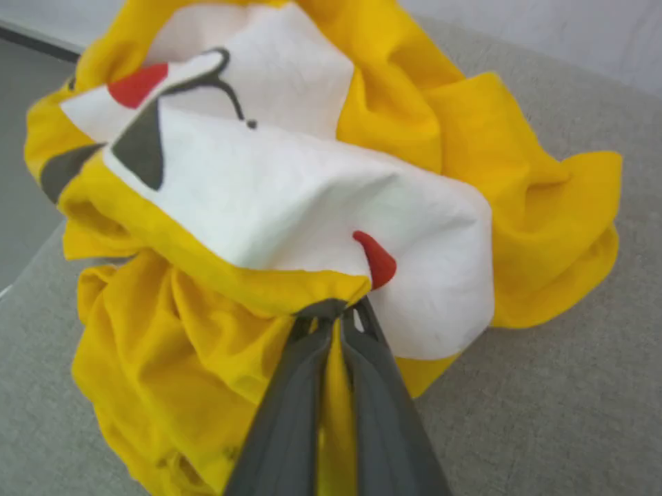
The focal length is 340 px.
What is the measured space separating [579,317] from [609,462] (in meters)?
0.059

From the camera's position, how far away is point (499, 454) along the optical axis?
0.426 feet

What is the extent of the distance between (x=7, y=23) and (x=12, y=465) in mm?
1198

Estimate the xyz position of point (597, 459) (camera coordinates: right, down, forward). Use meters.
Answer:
(0.105, 0.084, 0.126)

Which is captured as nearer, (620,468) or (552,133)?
(620,468)

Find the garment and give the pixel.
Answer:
[267,198]

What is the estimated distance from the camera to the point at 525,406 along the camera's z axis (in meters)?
0.136

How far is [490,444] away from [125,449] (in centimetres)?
13.8

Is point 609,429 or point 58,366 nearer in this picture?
point 609,429

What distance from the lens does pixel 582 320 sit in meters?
0.151

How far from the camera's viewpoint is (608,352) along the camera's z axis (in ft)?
0.473

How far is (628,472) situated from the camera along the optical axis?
12.3 centimetres

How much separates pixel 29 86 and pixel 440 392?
1.093 meters

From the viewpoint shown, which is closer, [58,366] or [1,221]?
[58,366]

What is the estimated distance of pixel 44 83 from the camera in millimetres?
796

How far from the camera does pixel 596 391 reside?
137 mm

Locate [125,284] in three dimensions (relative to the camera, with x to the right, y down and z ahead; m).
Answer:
(-0.075, 0.013, 0.126)

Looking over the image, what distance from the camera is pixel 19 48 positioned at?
858 mm
